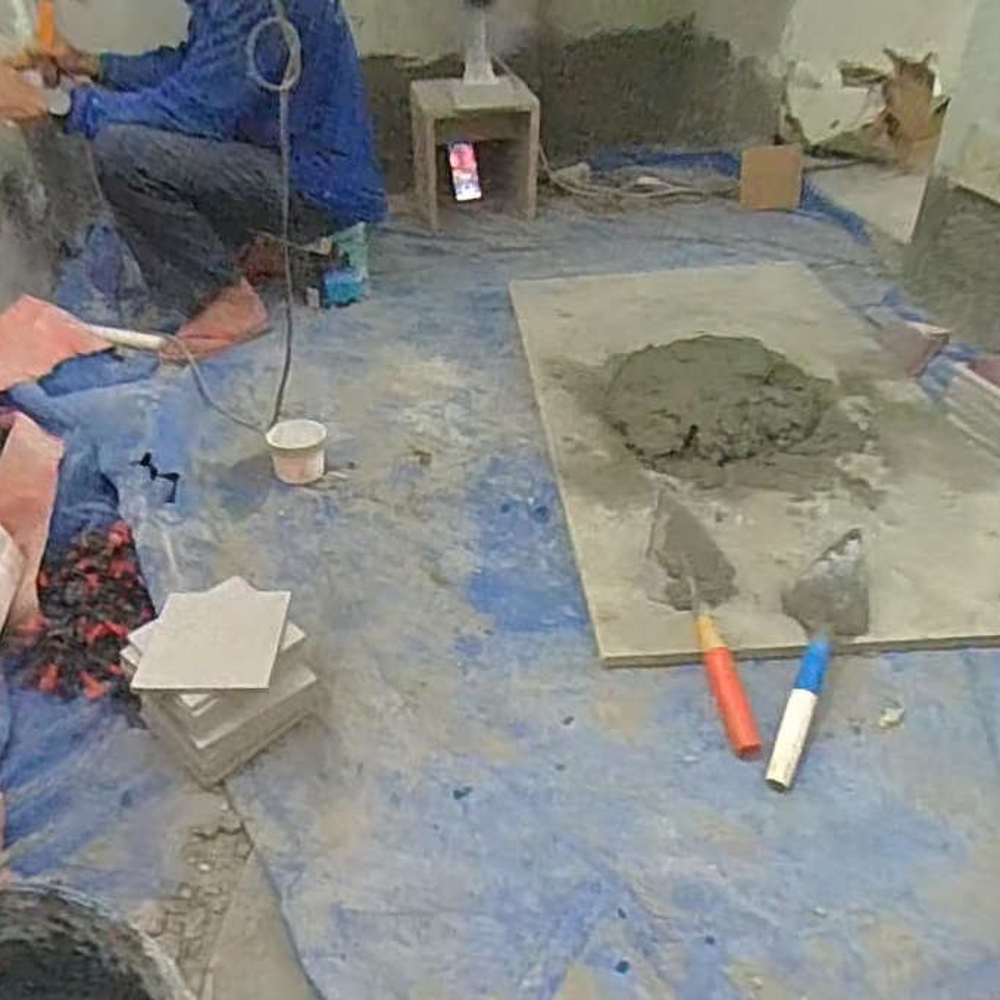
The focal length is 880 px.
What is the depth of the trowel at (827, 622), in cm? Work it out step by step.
Opposite edges: (815, 560), (790, 788)
Real size ≈ 27.1 cm
Size in pixels = √((815 - 790)² + (788 - 560)²) = 229 px
Distance = focal length × real size / size in pixels = 880 × 27.1 / 229 = 104.1 cm
